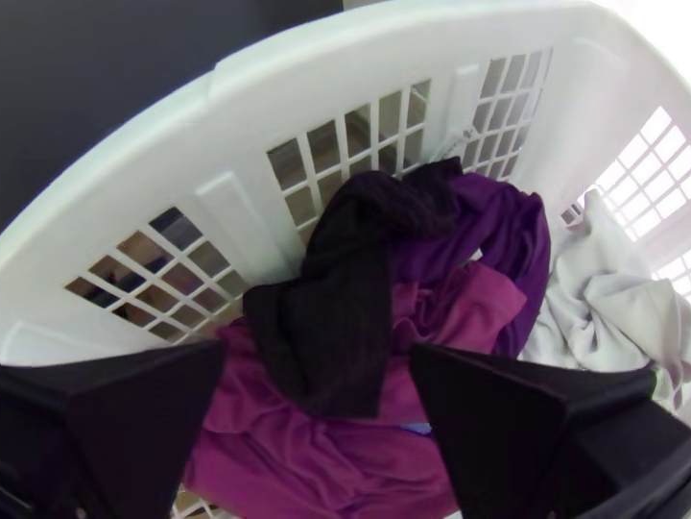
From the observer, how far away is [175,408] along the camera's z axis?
0.07 m

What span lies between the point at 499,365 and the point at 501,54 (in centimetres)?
19.1

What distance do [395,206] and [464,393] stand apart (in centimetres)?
11.7

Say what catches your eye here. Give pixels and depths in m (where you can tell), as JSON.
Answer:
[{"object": "white plastic laundry basket", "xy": [118, 144], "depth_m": 0.100}, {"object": "rumpled light grey cloth", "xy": [611, 316]}, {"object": "black cloth", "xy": [323, 347], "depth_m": 0.167}, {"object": "crumpled magenta cloth", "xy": [310, 466]}, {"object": "bunched deep purple cloth", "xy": [512, 232]}]

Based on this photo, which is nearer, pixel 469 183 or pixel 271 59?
pixel 271 59

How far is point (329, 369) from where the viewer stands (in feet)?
0.53

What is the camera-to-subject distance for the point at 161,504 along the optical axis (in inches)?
2.28

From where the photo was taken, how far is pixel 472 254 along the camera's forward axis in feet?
0.62

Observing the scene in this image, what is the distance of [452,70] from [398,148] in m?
0.06

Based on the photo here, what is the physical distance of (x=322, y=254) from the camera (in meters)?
0.19

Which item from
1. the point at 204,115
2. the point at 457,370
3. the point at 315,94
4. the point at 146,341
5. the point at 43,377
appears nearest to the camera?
the point at 43,377

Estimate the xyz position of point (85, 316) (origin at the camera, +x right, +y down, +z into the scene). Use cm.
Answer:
(-14.4, 3.2, 14.1)

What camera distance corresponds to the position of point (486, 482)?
2.50 inches

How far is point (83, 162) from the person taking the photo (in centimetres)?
9.8

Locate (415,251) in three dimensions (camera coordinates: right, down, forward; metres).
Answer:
(0.040, -0.005, 0.187)

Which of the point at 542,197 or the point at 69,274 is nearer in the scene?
the point at 69,274

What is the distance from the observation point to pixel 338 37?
0.11m

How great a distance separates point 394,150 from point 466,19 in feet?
0.30
